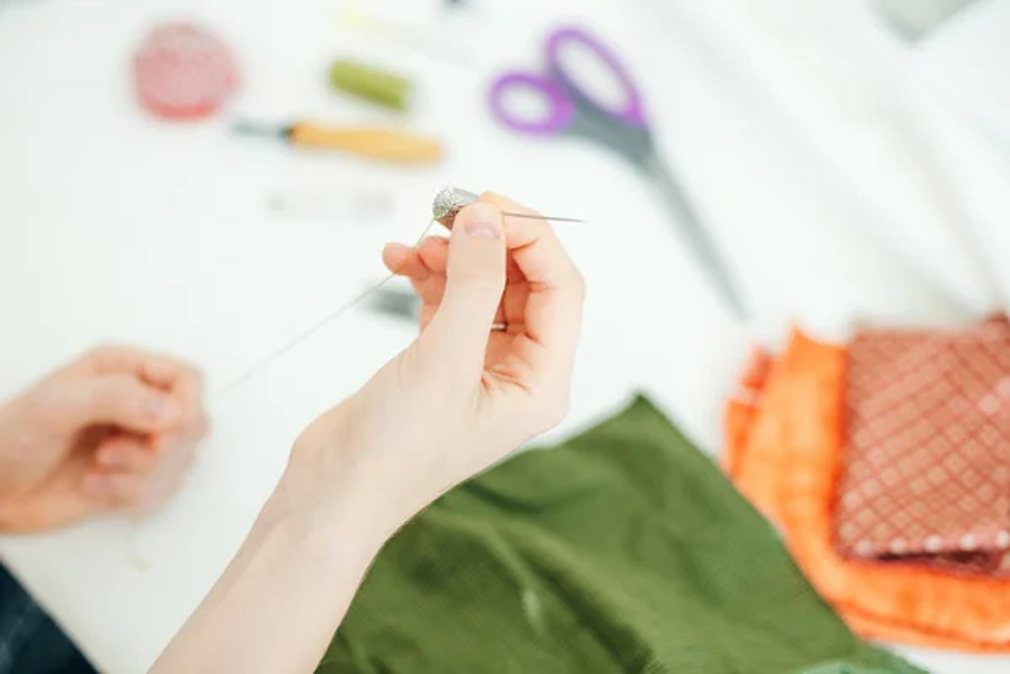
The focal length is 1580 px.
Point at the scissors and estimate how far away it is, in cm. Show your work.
Position in the image: (608, 132)
Endpoints: (547, 37), (743, 317)
Apparent size = √((743 - 547)² + (317 - 37)²) = 342 px
Physical size ≈ 20.0 cm
Depth = focal length · physical size / apparent size = 1580 · 20.0 / 342 = 92.4 cm
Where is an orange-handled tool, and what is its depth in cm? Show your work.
Position in the image: (354, 140)
Endpoints: (234, 127), (441, 152)
Apparent size = √((441 - 234)² + (152 - 127)²) = 209 px
Physical size ≈ 12.1 cm
Depth = focal length · physical size / apparent size = 1580 · 12.1 / 209 = 91.5 cm
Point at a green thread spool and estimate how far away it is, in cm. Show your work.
Position in the image: (371, 83)
Endpoints: (330, 69), (409, 98)
Apparent size = √((409 - 330)² + (98 - 69)²) = 84 px
Physical size ≈ 5.0 cm
Depth = focal length · physical size / apparent size = 1580 · 5.0 / 84 = 94.0 cm
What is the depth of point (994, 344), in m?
0.85
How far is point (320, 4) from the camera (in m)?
0.98
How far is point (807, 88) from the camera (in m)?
0.94
